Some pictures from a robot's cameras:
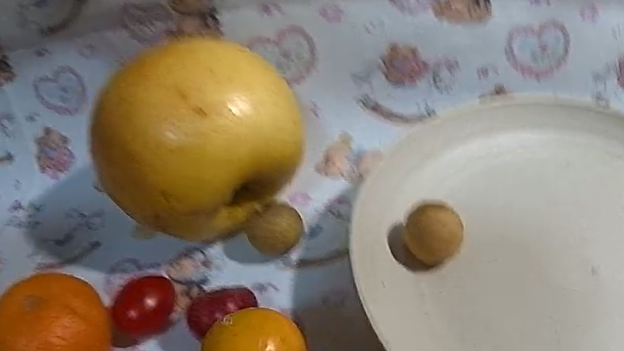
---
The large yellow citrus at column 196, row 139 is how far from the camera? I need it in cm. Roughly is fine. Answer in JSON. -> {"answer_cm": 17}
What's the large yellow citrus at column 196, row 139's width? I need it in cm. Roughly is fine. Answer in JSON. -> {"answer_cm": 9}
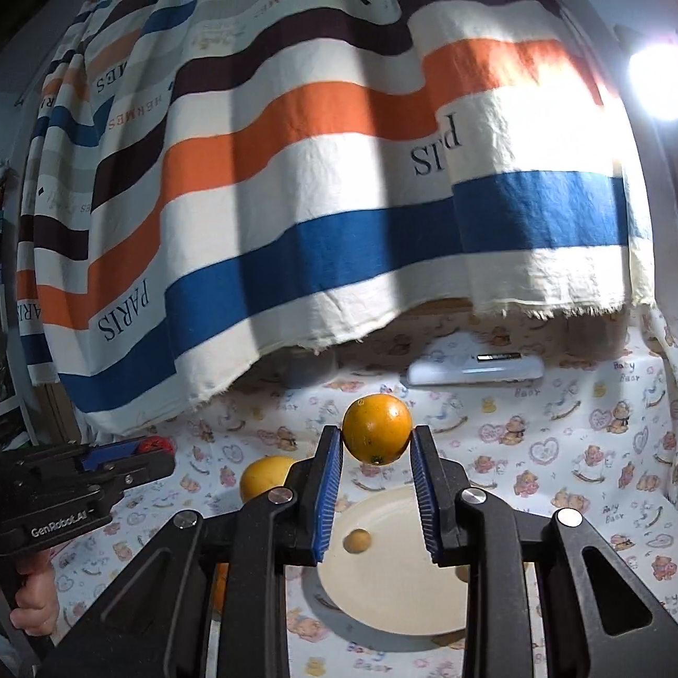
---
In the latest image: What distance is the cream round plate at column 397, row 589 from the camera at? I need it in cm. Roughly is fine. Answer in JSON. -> {"answer_cm": 22}
